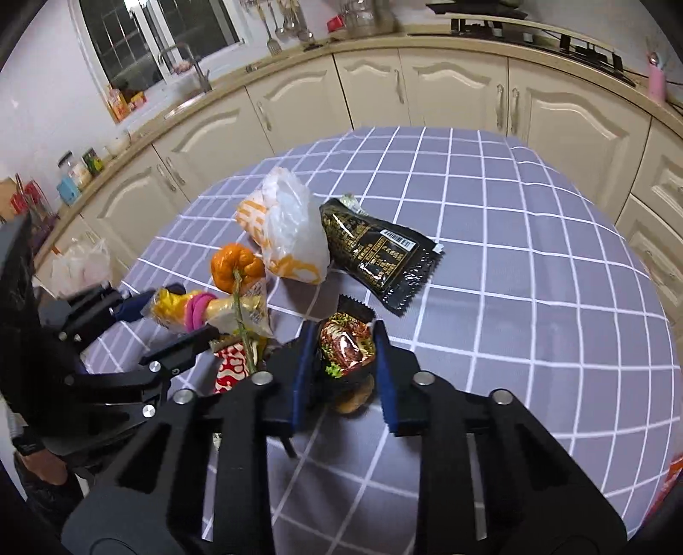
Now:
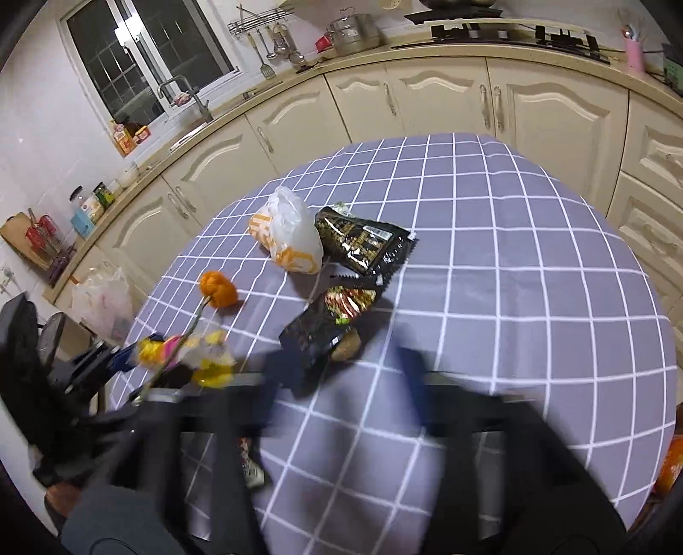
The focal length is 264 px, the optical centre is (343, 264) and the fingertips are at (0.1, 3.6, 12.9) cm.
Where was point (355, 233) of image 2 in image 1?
[371, 238]
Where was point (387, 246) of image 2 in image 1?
[409, 260]
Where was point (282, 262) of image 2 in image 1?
[278, 271]
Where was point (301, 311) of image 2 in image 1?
[296, 332]
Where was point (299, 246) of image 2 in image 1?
[302, 255]
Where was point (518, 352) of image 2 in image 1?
[549, 403]
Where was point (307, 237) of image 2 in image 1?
[312, 244]
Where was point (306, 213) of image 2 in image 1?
[312, 209]
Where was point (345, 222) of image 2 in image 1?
[359, 222]
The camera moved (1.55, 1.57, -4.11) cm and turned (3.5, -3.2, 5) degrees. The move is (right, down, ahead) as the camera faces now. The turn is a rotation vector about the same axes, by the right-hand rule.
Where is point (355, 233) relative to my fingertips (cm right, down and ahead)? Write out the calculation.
In image 1: (371, 238)
Lens distortion: small
With the camera's turn undone = (371, 238) rotated by (-3.5, 3.2, -5) degrees = (384, 251)
Shift in x = 384 − 355 = 29 px
Pixels from centre = 384 − 343 = 41 px
Depth = (focal length × move right − pixels from centre × move ahead) / shift = (264 × 1.55 − 41 × (-4.11)) / 29 = (409.2 − (-168.51)) / 29 = 577.71 / 29 = 19.9 cm
Right of the camera = (x − centre x) × depth / focal length = (355 − 343) × 19.9 / 264 = 0.9 cm
Down from the camera = (y − centre y) × depth / focal length = (233 − 264) × 19.9 / 264 = -2.3 cm
Offset = (right, down, depth) − fingertips = (0.9, -2.3, 19.9) − (0.1, 3.6, 12.9) = (0.8, -5.9, 7.0) cm
Between the fingers? no
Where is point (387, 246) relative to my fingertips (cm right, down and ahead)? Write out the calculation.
In image 1: (409, 260)
Lens distortion: small
With the camera's turn undone = (409, 260) rotated by (-3.5, 3.2, -5) degrees = (425, 270)
Shift in x = 425 − 387 = 38 px
Pixels from centre = 425 − 343 = 82 px
Depth = (focal length × move right − pixels from centre × move ahead) / shift = (264 × 1.55 − 82 × (-4.11)) / 38 = (409.2 − (-337.02)) / 38 = 746.22 / 38 = 19.6 cm
Right of the camera = (x − centre x) × depth / focal length = (387 − 343) × 19.6 / 264 = 3.3 cm
Down from the camera = (y − centre y) × depth / focal length = (246 − 264) × 19.6 / 264 = -1.3 cm
Offset = (right, down, depth) − fingertips = (3.3, -1.3, 19.6) − (0.1, 3.6, 12.9) = (3.2, -4.9, 6.7) cm
Between the fingers? no
